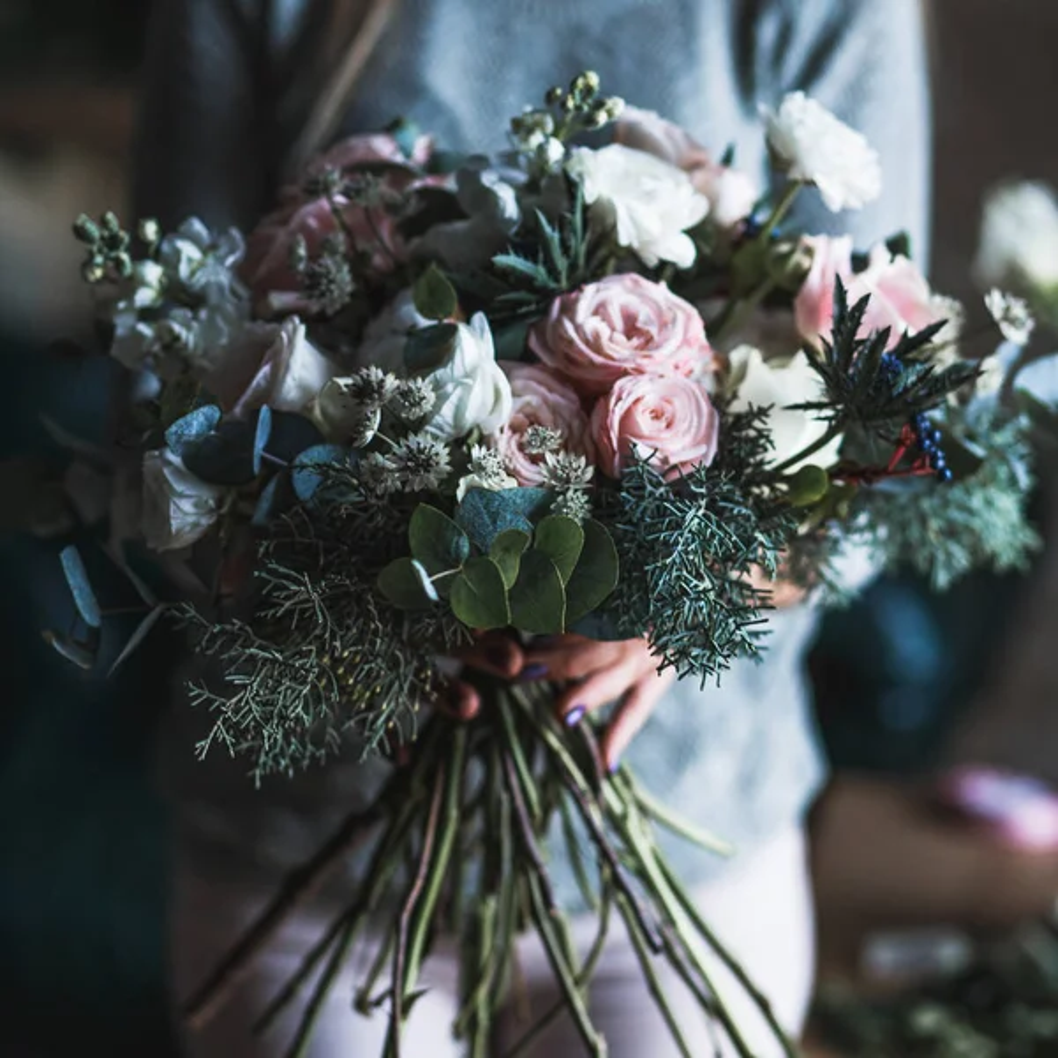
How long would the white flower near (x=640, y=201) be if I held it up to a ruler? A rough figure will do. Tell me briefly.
close to 58 mm
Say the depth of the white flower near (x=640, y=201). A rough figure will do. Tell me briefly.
747 mm, roughly.
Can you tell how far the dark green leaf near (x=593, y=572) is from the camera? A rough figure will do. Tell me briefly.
694 mm, roughly.
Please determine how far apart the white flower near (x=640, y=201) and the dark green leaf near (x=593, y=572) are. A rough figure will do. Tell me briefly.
Approximately 151 mm.
